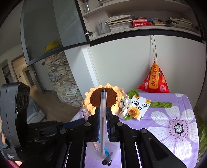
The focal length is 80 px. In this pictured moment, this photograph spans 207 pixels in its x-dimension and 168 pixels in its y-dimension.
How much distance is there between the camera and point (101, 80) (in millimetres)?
753

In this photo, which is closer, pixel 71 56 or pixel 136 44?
pixel 136 44

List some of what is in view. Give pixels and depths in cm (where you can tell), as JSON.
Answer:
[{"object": "frosted white pen", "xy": [103, 116], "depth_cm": 11.4}, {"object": "dark pen", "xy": [107, 159]}, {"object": "blue pen", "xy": [106, 150]}]

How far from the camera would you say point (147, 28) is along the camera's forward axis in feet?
1.165

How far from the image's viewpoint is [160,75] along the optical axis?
37.7 cm

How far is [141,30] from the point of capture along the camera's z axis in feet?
1.271

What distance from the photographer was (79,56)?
0.628 m

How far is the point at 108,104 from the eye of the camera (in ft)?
1.099

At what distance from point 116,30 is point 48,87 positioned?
2838 mm

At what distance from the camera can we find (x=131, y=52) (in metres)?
0.496

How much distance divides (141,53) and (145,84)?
21.7 centimetres

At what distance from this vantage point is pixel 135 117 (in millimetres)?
265

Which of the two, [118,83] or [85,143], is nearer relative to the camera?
[85,143]

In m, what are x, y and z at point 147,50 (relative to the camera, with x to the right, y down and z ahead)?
(0.301, -0.255, 0.435)

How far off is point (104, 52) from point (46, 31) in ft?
1.577

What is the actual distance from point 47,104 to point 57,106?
0.467 meters

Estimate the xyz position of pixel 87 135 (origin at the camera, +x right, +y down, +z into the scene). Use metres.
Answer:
(-0.016, 0.048, 0.070)

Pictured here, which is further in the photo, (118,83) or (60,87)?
(60,87)
